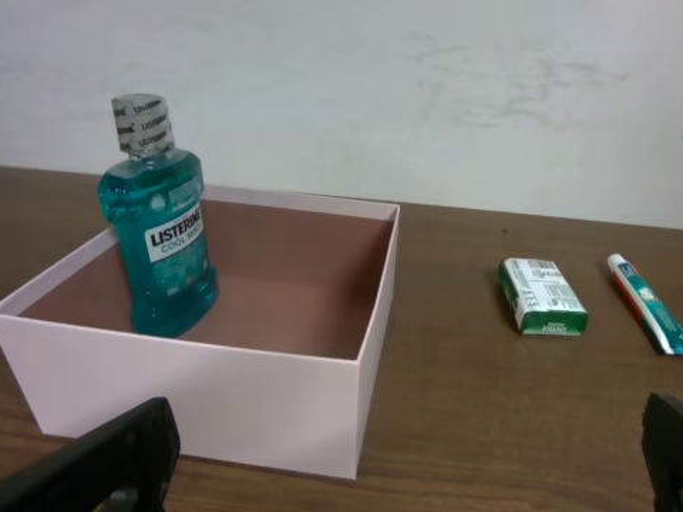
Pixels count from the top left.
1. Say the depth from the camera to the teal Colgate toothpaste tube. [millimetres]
about 393 mm
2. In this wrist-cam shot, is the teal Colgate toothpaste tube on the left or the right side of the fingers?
right
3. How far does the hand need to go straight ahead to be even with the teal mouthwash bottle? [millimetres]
about 212 mm
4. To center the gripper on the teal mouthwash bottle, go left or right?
left
